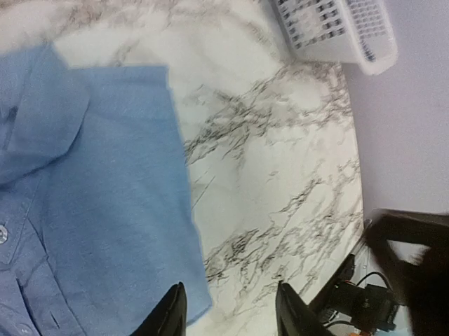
In the approach direction, what's the distance between the fingertips and the blue shirt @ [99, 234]? 6.3 cm
Is the blue shirt left or right of the robot hand? left
